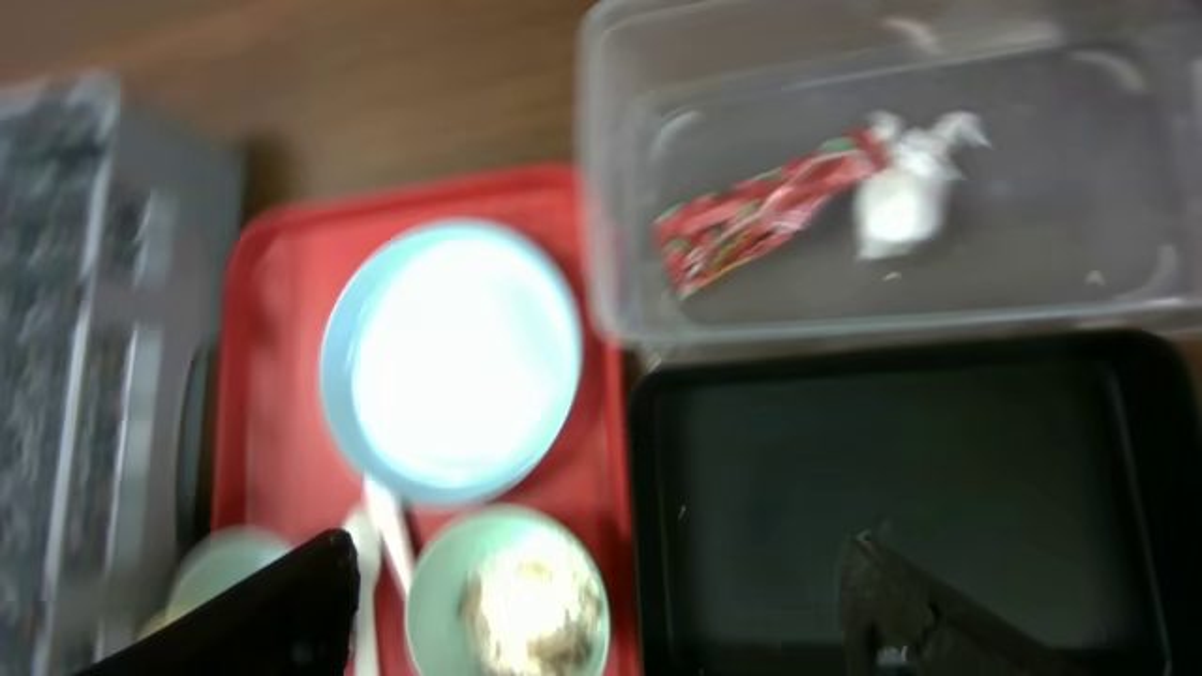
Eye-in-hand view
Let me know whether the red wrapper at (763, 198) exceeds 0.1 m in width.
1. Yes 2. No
2.
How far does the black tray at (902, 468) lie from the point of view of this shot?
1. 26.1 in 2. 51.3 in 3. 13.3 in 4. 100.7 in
3.
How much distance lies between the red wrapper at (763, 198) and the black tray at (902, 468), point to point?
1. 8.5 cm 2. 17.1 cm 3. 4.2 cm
2.
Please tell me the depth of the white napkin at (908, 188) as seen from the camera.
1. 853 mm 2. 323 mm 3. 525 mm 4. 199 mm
2.
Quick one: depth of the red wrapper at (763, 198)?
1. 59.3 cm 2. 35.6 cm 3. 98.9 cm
2.
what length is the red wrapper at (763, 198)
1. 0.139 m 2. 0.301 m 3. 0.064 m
1.
